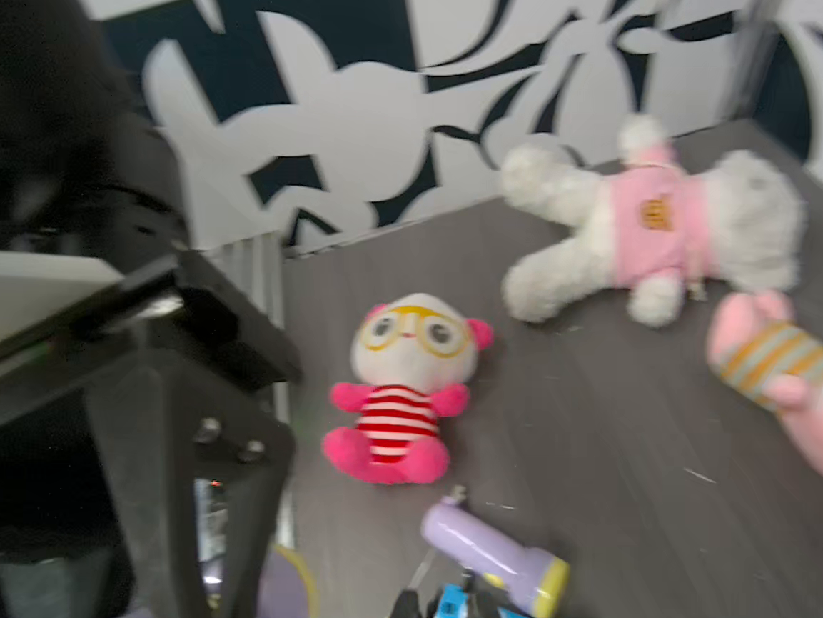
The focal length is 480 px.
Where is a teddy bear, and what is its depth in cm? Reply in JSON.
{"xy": [667, 226], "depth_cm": 49.7}
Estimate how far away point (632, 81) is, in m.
0.691
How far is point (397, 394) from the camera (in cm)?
44.9
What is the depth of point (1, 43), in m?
0.127
